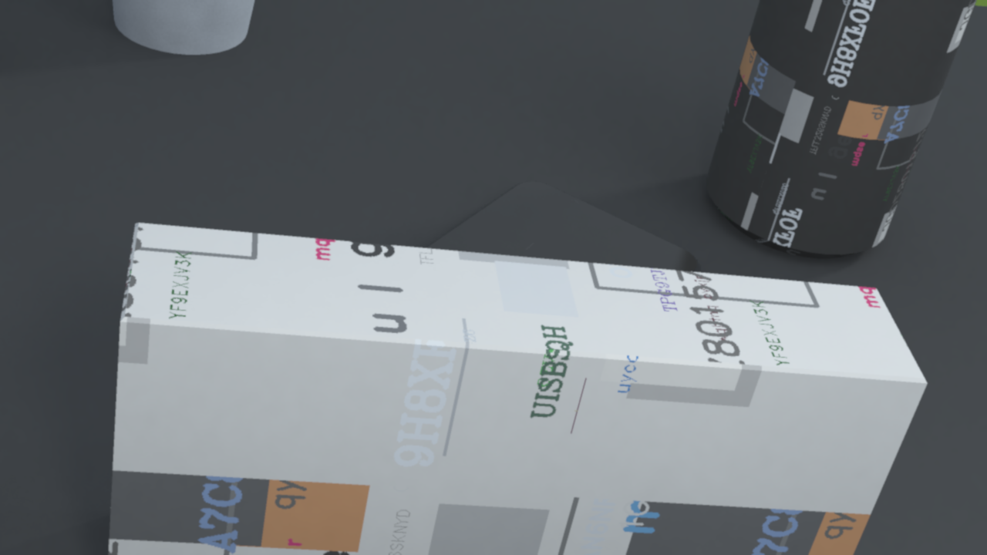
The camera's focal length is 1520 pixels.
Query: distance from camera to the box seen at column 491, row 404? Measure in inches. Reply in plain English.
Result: I'd estimate 13.4 inches.
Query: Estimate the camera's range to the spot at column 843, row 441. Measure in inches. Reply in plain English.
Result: 14.1 inches from the camera.
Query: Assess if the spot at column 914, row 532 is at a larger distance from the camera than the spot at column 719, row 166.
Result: no
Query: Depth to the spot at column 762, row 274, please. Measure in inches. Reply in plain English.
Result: Maybe 21.6 inches.
